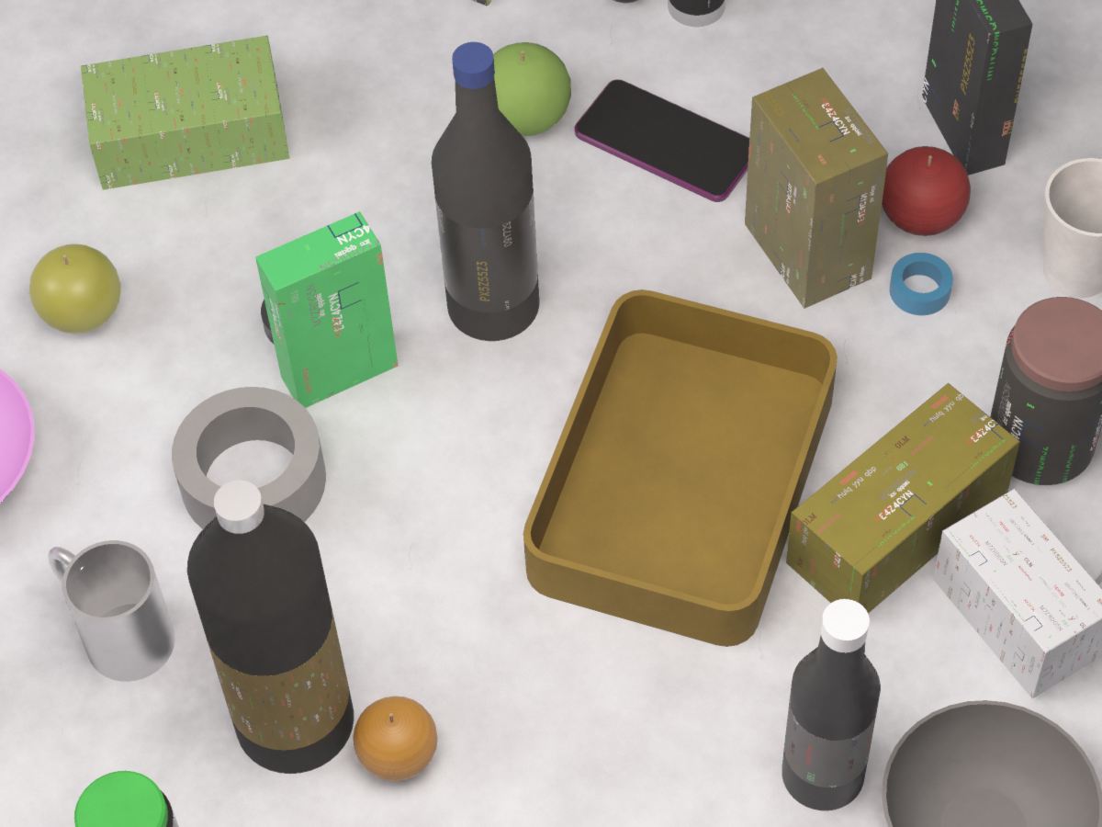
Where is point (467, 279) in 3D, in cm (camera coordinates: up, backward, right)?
(10.5, -193.0, -6.5)

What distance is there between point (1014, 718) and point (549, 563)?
0.354m

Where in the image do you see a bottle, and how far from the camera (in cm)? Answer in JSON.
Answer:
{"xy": [271, 631], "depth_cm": 161.0}

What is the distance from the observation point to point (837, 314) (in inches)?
78.69

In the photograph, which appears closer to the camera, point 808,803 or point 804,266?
point 808,803

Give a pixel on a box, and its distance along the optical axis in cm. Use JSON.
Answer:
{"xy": [184, 112], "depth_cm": 205.6}

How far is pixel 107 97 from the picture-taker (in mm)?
2067

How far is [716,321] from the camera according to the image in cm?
194.4

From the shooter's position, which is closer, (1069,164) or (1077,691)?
(1077,691)

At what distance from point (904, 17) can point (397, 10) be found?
17.74 inches

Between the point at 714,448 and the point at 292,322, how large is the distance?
0.345 meters

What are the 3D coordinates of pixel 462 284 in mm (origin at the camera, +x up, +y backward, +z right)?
(102, -1939, -70)

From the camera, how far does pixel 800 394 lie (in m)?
1.953

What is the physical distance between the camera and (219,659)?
1668 millimetres

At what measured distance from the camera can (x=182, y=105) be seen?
2.061m

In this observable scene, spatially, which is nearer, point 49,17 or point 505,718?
point 505,718

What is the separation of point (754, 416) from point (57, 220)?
2.020ft

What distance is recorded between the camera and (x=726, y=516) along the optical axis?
1893 millimetres

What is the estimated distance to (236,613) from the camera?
1.592 m
